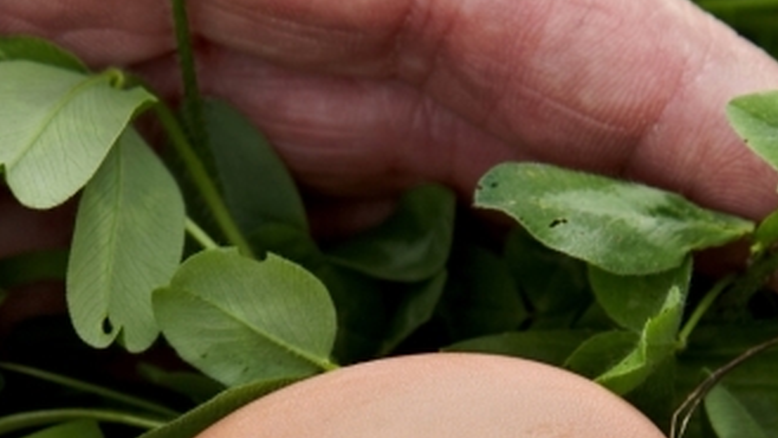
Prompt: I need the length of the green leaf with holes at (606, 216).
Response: about 2.7 centimeters

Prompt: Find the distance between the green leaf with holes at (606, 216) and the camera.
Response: about 26.6 centimeters

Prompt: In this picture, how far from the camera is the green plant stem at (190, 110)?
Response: about 27.8 centimeters

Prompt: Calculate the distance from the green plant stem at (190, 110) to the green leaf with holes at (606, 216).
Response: about 4.4 centimeters

